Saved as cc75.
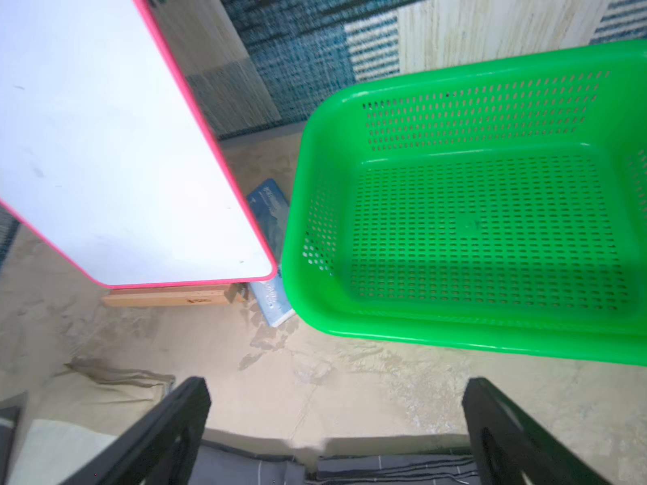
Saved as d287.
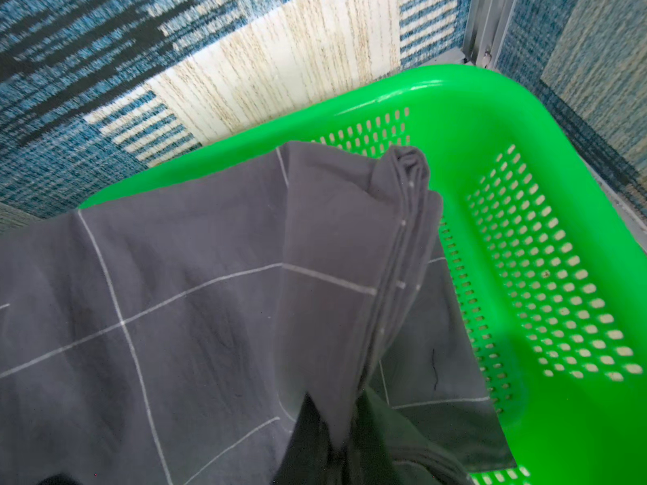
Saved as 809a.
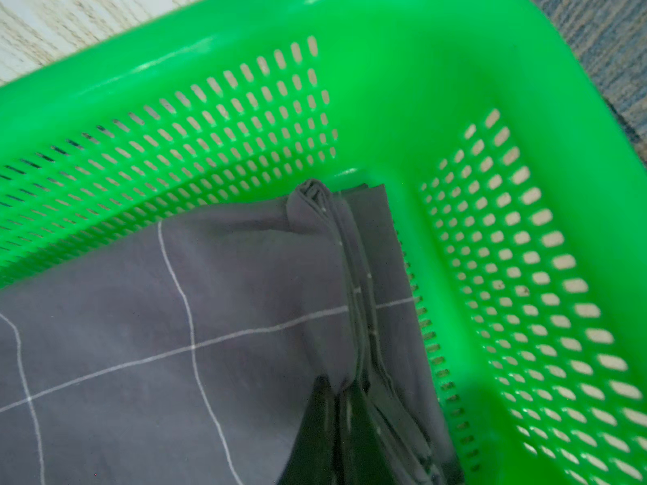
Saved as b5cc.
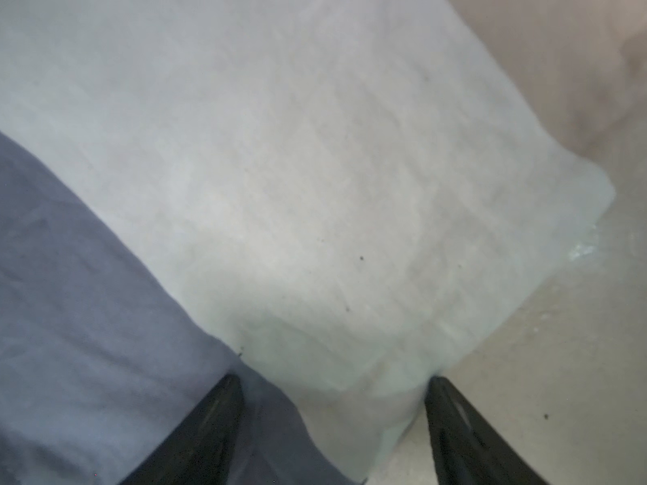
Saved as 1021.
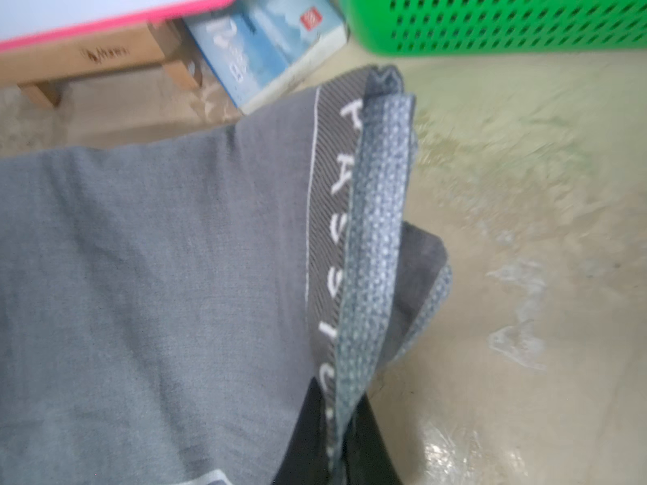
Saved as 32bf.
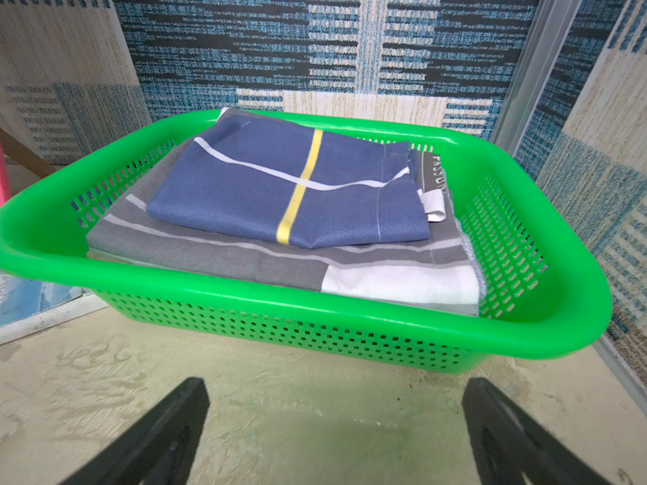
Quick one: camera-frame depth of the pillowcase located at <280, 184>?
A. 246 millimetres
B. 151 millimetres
A. 246 millimetres

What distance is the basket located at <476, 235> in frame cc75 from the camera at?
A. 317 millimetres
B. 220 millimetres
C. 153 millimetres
A. 317 millimetres

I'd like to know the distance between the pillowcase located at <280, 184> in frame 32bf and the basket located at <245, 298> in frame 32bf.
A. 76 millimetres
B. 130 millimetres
B. 130 millimetres

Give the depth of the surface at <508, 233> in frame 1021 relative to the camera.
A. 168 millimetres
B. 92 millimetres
A. 168 millimetres

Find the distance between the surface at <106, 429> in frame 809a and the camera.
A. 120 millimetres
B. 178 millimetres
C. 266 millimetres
A. 120 millimetres

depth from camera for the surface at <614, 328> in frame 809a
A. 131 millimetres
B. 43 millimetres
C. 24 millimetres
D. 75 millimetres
D. 75 millimetres

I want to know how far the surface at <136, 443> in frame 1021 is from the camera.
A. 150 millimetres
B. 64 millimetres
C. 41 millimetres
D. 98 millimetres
A. 150 millimetres

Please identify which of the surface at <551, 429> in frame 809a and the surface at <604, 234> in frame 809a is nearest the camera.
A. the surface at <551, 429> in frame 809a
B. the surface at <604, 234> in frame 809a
B. the surface at <604, 234> in frame 809a

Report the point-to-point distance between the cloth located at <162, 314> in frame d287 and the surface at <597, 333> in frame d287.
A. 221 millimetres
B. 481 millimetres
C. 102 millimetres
A. 221 millimetres

